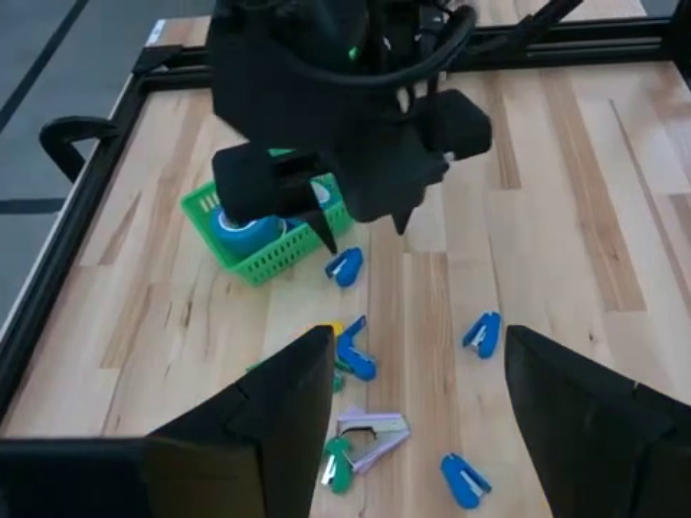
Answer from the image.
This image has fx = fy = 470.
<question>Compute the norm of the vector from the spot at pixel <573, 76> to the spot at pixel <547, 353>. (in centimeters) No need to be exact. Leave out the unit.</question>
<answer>62</answer>
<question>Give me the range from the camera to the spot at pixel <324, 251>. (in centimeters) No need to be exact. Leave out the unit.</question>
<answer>49</answer>
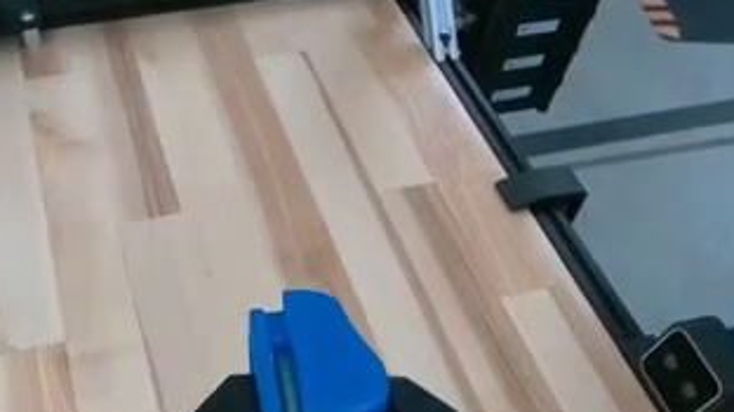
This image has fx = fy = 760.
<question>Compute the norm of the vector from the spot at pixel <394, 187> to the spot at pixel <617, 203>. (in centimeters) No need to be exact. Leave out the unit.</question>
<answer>133</answer>
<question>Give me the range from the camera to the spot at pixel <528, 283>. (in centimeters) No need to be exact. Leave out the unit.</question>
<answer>50</answer>
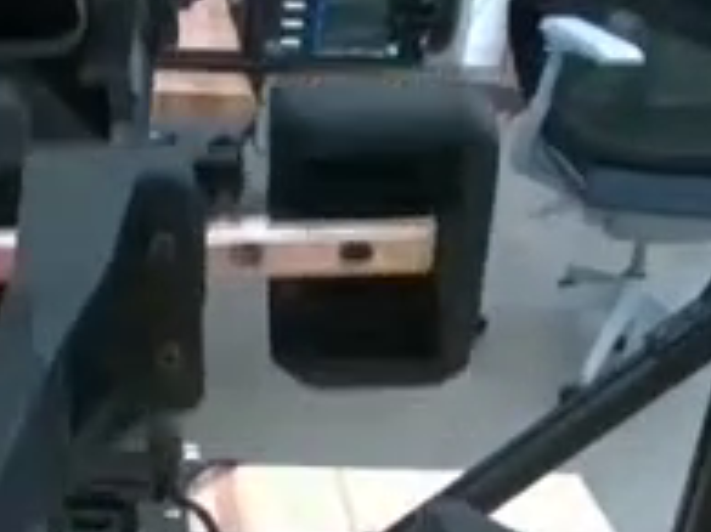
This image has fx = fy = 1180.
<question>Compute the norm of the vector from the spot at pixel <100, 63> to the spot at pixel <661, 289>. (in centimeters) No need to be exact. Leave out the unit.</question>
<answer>328</answer>
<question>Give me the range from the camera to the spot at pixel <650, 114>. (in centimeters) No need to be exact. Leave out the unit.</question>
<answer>256</answer>
